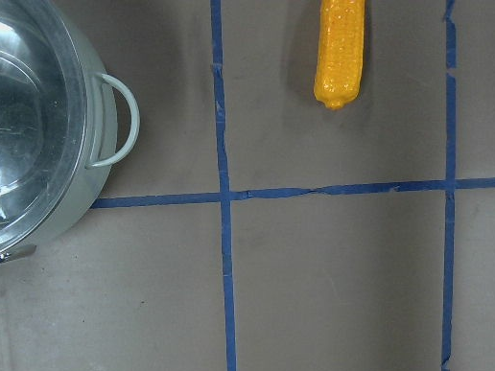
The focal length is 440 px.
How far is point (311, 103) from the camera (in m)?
0.450
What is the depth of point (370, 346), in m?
0.481
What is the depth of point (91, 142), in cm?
33.7
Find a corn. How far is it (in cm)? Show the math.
Pixel: (341, 24)
Endpoints: (319, 52), (362, 56)
Apparent size = √((362 - 319)² + (56 - 52)²) = 43 px
Physical size ≈ 3.9 cm
Distance from the camera = focal length · physical size / apparent size = 440 · 3.9 / 43 = 39.9 cm
